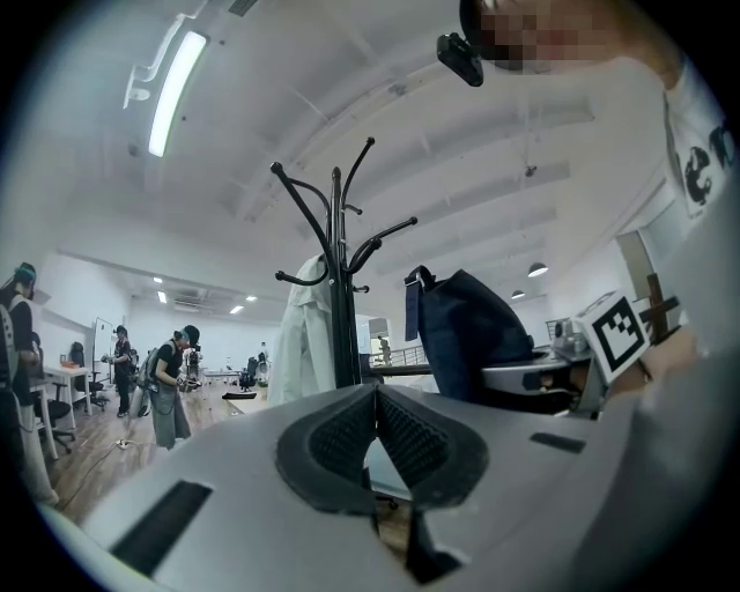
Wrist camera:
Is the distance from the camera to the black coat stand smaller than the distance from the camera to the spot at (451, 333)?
No
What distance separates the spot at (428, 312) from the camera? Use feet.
0.6
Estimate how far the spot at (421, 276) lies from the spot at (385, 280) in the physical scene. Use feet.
19.4
